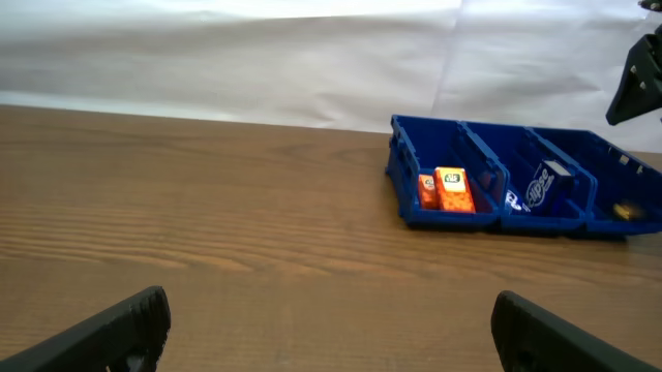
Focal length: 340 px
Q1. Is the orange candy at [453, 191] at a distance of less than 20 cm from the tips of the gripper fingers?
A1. No

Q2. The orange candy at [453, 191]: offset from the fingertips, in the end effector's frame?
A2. 13.2 cm right, 10.3 cm down and 28.1 cm forward

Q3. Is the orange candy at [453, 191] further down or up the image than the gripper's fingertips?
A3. Up

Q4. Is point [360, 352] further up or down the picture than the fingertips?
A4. Down

